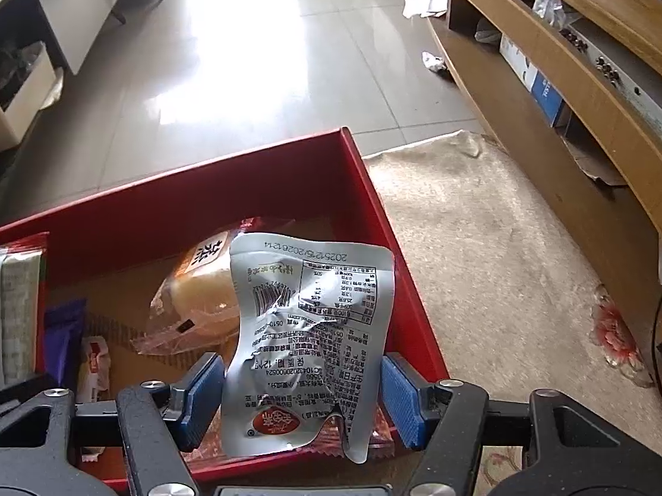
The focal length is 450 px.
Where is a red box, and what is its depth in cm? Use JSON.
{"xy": [317, 175], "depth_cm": 27.3}
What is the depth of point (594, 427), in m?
0.070
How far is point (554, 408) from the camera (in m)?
0.079
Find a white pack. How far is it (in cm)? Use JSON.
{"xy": [314, 301], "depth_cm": 14.2}
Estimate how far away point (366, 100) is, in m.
0.810
